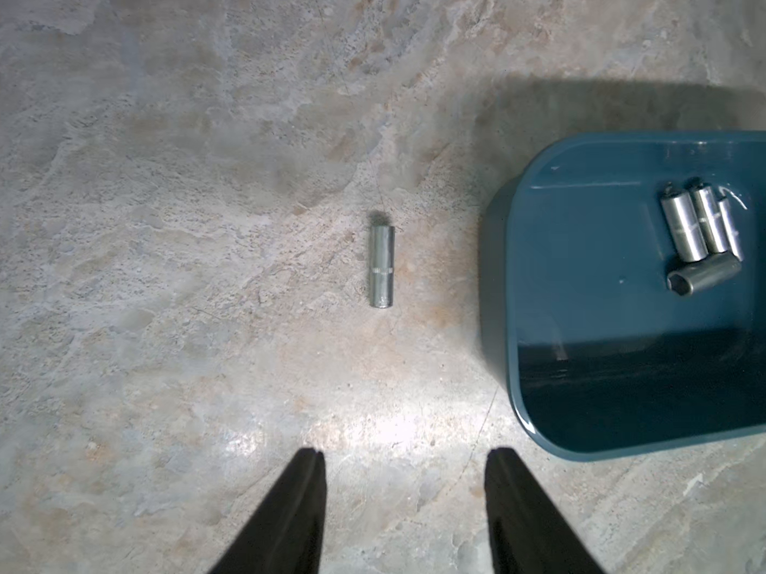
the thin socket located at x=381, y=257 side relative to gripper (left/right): Left
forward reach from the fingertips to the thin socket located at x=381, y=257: 13.7 centimetres
